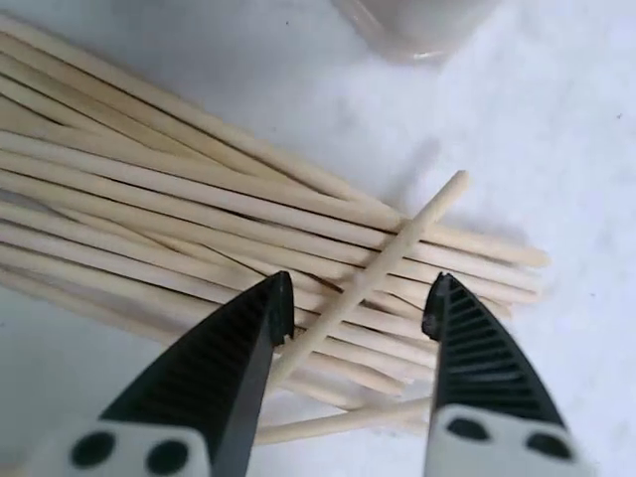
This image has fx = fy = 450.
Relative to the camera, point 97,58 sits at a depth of 150 mm.
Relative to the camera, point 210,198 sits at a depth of 150 mm.
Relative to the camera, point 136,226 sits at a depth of 154 mm.
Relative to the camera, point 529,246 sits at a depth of 157 mm.
